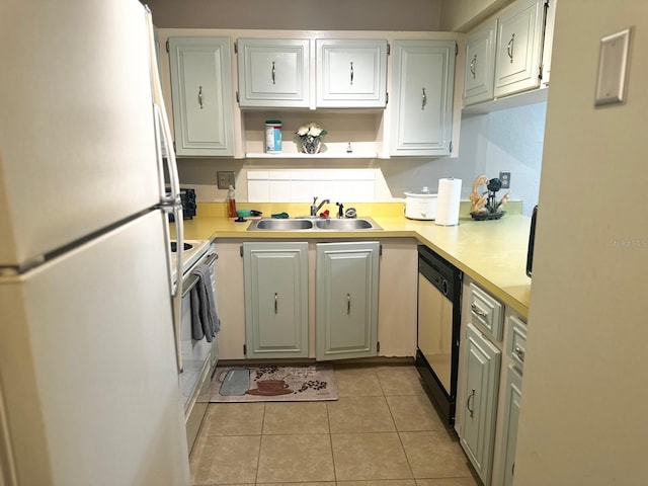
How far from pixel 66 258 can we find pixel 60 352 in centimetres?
14

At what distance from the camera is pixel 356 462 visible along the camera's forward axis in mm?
1966

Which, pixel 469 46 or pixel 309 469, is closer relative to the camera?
pixel 309 469

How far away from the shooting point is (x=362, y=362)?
288cm

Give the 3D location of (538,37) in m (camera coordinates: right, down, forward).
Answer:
(0.97, -0.92, 1.93)

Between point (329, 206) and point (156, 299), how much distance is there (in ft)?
7.01

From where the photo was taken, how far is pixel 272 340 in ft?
8.98

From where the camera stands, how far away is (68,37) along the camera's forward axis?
709 millimetres

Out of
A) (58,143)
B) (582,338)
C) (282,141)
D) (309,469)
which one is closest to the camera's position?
(58,143)

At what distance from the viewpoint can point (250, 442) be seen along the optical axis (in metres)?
2.10

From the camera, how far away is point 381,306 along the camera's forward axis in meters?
2.76

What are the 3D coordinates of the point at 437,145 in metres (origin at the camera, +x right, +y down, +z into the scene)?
(0.76, -0.65, 2.86)

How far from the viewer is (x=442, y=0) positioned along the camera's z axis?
9.74ft

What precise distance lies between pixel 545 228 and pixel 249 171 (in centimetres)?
246

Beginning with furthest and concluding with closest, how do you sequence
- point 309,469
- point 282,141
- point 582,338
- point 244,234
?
1. point 282,141
2. point 244,234
3. point 309,469
4. point 582,338

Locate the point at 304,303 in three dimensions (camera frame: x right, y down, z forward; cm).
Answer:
(-12, 38, 270)

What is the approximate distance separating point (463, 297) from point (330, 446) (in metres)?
0.96

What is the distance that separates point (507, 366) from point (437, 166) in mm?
1982

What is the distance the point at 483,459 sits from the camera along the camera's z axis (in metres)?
1.66

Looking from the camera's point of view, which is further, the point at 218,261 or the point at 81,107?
the point at 218,261

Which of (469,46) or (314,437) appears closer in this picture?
(314,437)

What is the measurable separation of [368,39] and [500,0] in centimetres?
80

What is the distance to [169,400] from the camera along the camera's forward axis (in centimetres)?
123
